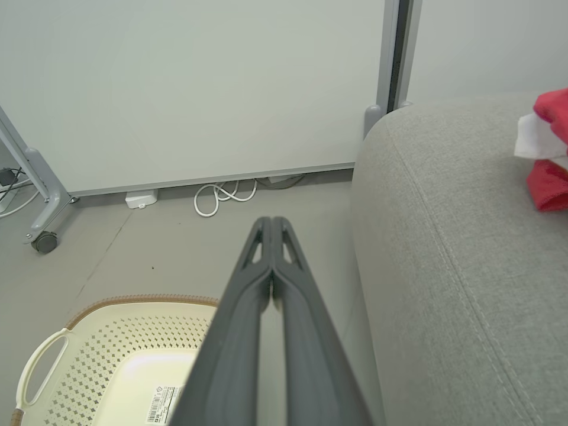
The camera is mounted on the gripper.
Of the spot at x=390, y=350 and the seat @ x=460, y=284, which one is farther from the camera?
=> The spot at x=390, y=350 is more distant.
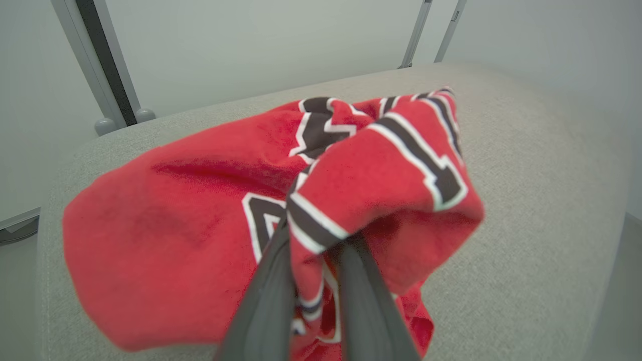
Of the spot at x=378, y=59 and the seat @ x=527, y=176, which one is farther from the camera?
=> The spot at x=378, y=59 is more distant.
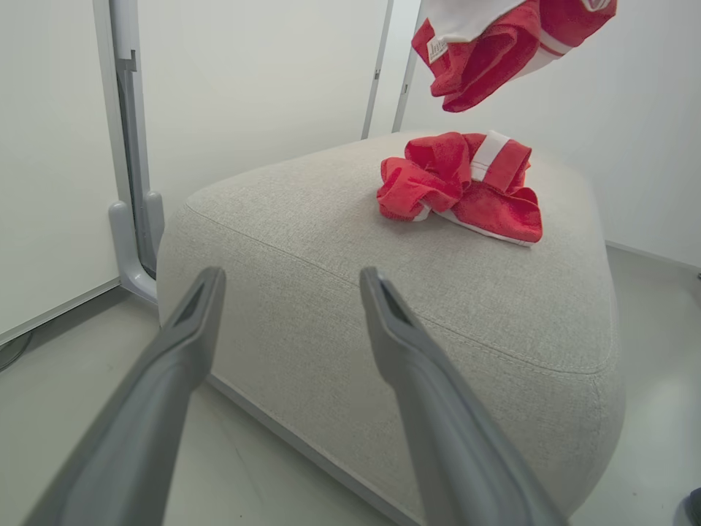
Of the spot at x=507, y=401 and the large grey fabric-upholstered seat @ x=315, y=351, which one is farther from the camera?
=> The large grey fabric-upholstered seat @ x=315, y=351 is more distant.
